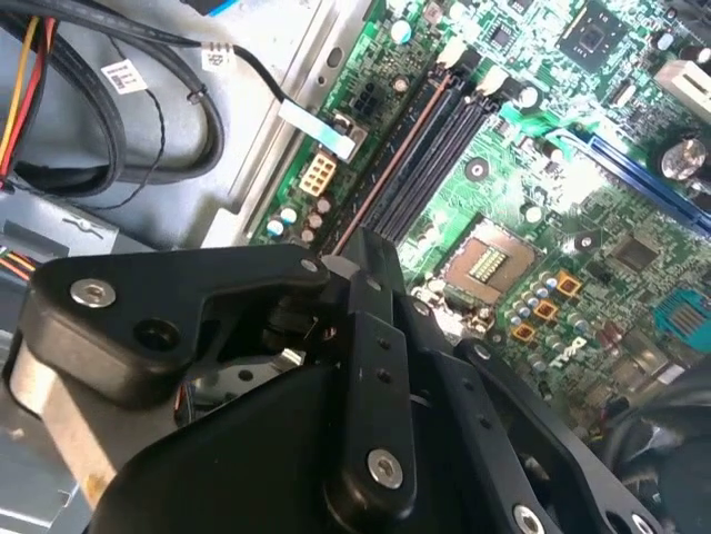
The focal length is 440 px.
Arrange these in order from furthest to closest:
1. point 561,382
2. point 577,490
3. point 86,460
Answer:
1. point 561,382
2. point 577,490
3. point 86,460

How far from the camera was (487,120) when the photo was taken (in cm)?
20.6

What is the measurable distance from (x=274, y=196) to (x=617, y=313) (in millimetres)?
209

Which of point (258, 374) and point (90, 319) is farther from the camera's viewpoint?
point (258, 374)

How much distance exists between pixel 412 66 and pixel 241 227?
120 mm

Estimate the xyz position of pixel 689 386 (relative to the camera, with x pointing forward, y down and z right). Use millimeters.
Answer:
(212, 58, 163)

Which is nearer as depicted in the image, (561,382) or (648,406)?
(648,406)

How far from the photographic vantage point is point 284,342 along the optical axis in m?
0.107

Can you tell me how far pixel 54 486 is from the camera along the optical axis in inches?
5.04

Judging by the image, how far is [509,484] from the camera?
0.227 feet

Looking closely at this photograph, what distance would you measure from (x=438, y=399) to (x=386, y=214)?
0.144 m

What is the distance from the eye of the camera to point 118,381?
64mm

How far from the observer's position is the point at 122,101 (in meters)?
0.214

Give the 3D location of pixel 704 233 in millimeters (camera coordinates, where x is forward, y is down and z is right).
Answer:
(227, -17, 183)

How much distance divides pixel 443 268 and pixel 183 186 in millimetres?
147

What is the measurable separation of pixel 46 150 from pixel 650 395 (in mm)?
341

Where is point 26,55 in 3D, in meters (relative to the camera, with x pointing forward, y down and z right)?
(0.158, -0.077, -0.119)

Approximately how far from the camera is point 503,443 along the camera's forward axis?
0.078m

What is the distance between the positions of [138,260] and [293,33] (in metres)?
0.162

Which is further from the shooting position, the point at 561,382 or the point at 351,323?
the point at 561,382

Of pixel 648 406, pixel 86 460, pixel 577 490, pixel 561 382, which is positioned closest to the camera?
pixel 86 460

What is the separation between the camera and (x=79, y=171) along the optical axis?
20.8cm

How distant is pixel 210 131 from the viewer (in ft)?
0.716
